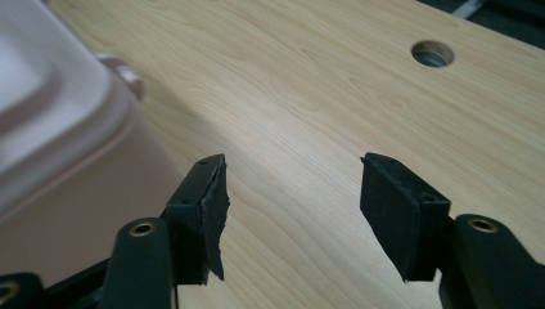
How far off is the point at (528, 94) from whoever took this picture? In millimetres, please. about 292 mm
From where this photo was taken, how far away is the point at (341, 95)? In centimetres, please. about 30.8 cm
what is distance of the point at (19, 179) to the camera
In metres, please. about 0.118 m
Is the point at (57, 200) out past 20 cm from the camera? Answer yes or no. no
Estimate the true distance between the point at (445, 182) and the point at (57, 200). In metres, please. about 0.283 m
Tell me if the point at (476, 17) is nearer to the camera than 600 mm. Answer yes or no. no
